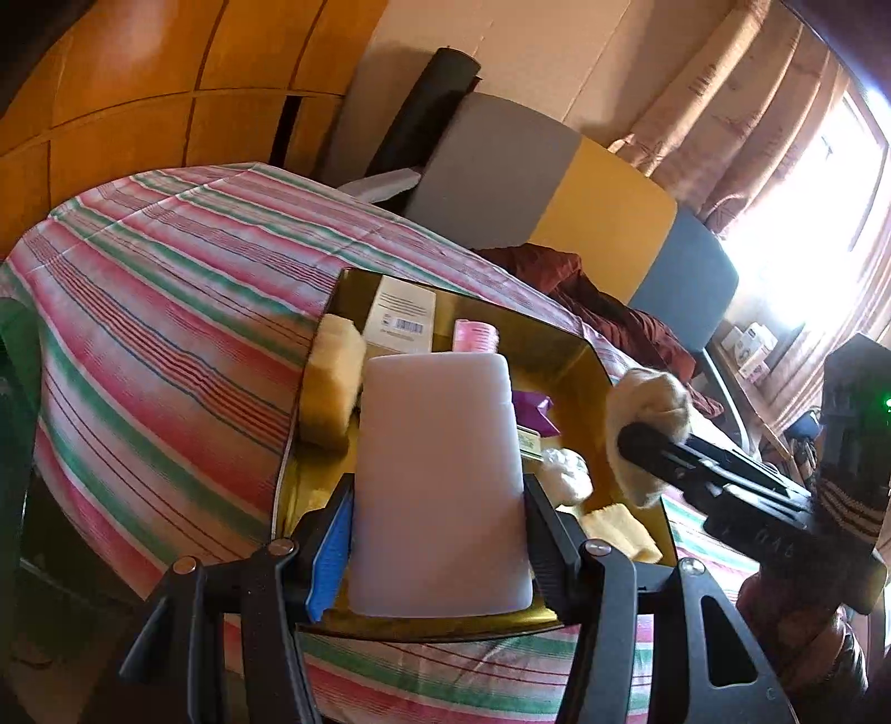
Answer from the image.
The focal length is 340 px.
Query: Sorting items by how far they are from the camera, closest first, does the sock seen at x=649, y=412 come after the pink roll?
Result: no
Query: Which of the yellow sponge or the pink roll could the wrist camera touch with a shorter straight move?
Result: the yellow sponge
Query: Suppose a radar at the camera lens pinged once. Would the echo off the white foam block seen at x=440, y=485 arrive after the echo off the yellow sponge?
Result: no
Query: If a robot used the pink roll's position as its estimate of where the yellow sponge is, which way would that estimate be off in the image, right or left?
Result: right
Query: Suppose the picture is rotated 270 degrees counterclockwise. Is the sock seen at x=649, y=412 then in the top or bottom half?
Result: bottom
